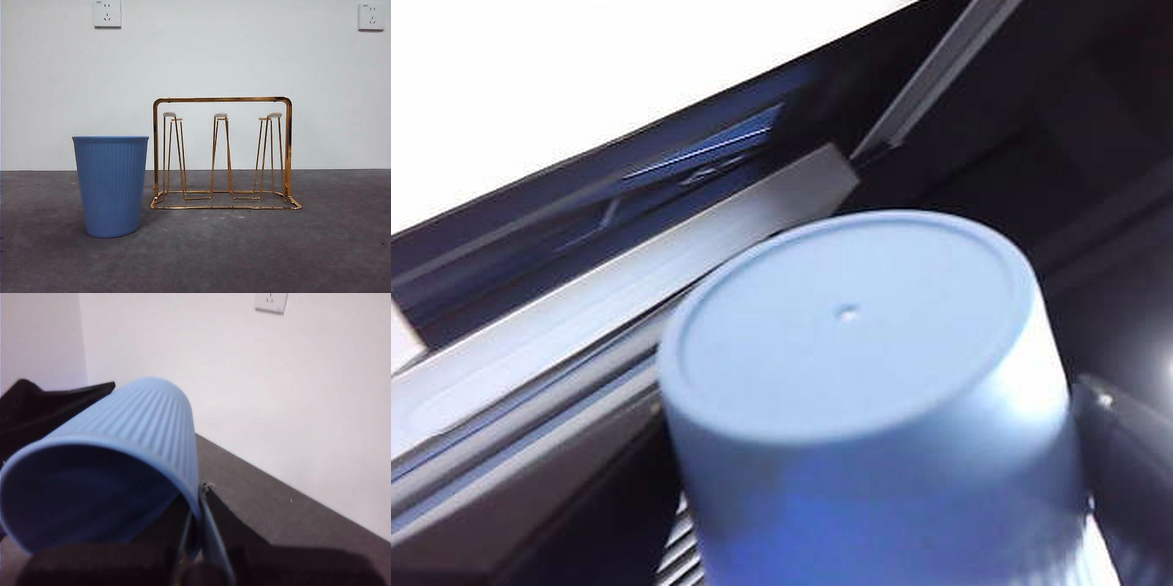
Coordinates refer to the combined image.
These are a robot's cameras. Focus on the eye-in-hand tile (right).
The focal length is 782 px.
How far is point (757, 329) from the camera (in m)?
0.11
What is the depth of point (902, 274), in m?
0.12
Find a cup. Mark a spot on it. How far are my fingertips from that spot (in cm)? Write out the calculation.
Where the fingertips would meet: pixel (881, 404), depth: about 13.3 cm
Cup: pixel (870, 402), depth: about 9.5 cm
Forward = object depth - fingertip depth = 9.5 - 13.3 = -3.8 cm
Right of the fingertips: about -0.1 cm
Down from the fingertips: about -0.8 cm
Straight-line distance = sqrt(forward^2 + right^2 + down^2) = sqrt((-3.8)^2 + (-0.1)^2 + (-0.8)^2) = 3.9 cm
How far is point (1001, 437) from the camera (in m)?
0.10
